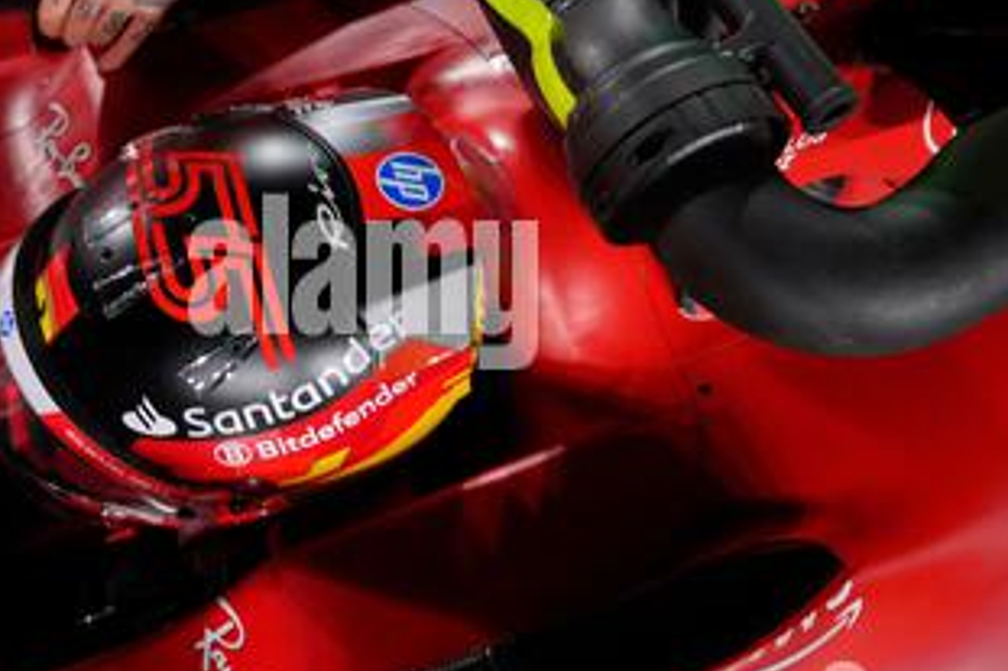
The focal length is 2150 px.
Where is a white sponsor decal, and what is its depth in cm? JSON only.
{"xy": [293, 397], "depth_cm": 118.0}
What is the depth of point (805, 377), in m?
1.329
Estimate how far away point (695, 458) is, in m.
1.330
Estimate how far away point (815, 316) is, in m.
0.966
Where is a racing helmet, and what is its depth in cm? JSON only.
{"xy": [231, 316], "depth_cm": 117.1}
